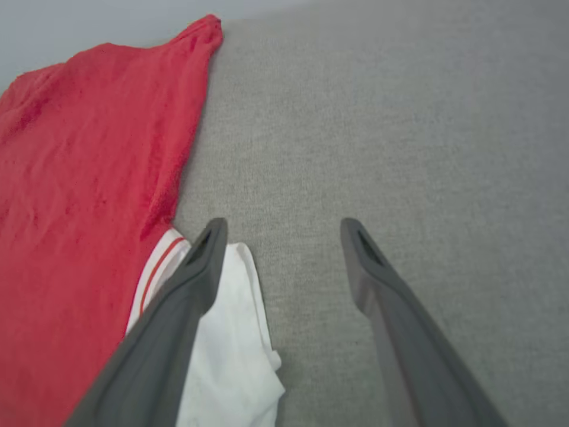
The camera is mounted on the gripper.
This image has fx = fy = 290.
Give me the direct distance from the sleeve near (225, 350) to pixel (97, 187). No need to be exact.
0.18 m
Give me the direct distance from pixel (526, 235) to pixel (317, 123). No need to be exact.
0.16 m
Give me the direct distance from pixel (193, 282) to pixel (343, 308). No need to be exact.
0.12 m
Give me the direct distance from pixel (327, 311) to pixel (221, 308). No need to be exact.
0.06 m
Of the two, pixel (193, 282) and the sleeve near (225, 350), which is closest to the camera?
pixel (193, 282)
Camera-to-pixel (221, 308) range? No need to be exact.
0.18 m
